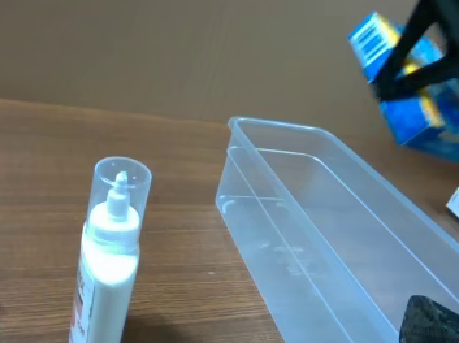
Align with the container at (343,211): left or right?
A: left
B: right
B
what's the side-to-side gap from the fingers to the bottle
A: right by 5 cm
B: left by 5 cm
B
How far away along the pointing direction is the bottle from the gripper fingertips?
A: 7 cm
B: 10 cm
B
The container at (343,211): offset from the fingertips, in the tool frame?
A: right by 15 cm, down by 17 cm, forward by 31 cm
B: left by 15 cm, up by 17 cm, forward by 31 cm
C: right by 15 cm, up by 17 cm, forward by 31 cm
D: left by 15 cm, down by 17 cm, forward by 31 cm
A
